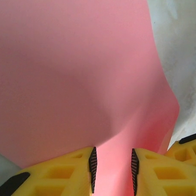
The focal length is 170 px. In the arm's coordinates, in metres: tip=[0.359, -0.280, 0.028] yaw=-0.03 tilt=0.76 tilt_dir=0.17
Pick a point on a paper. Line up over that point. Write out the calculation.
Paper: at (64, 75)
Where the gripper would land: (102, 147)
Offset right in the image ≈ -0.020 m
Offset up in the image ≈ 0.046 m
Image right, in the arm's axes = (cos(yaw), sin(yaw)) = (cos(-0.03), sin(-0.03)) = (1.000, -0.030)
Image up, in the arm's axes = (-sin(yaw), cos(yaw)) = (0.030, 1.000)
Move = offset right × image right + offset up × image up = -0.020 × (1.000, -0.030) + 0.046 × (0.030, 1.000) = (-0.019, 0.047) m
Target = tip + move = (0.359, -0.280) + (-0.019, 0.047) = (0.340, -0.233) m
Distance to move = √((-0.019)² + 0.047²) = 0.051 m
Lined up before moving (within 0.02 m)? 0.051 ≥ 0.02, so no
